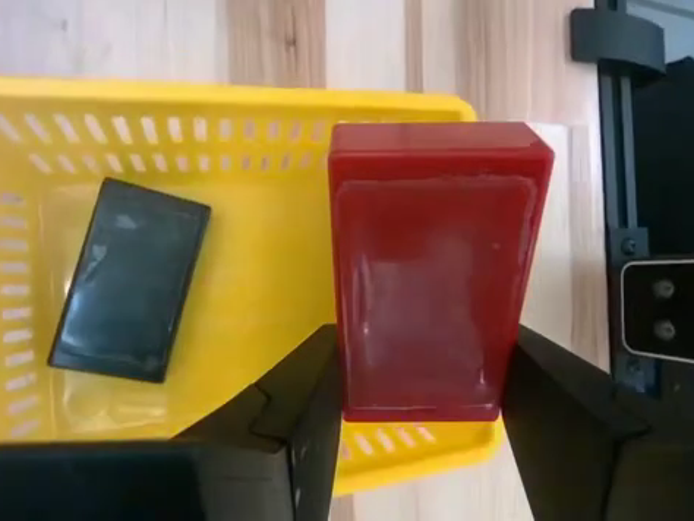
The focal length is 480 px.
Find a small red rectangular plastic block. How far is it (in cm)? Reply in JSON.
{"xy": [438, 185], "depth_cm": 7.7}
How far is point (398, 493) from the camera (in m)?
0.20
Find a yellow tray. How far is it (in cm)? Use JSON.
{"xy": [18, 141], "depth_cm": 13.2}
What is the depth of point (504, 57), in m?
0.23
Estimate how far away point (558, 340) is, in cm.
23.6
